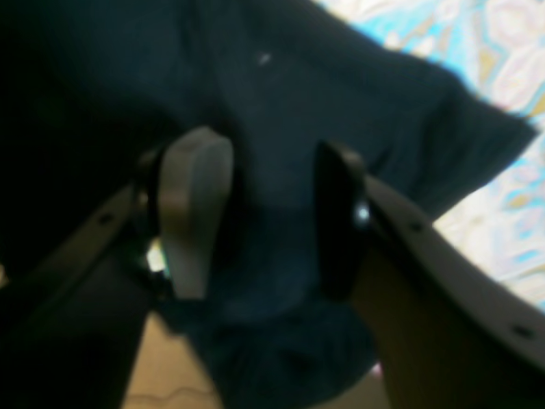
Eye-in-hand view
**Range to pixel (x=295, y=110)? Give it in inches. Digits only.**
7.2

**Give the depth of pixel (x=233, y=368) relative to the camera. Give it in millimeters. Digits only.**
202

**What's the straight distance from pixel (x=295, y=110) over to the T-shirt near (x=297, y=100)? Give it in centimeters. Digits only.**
0.5

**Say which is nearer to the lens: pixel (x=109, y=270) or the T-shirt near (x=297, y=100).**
pixel (x=109, y=270)

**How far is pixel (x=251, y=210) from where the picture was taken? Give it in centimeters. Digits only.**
18.9

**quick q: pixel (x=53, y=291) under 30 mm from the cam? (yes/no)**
no

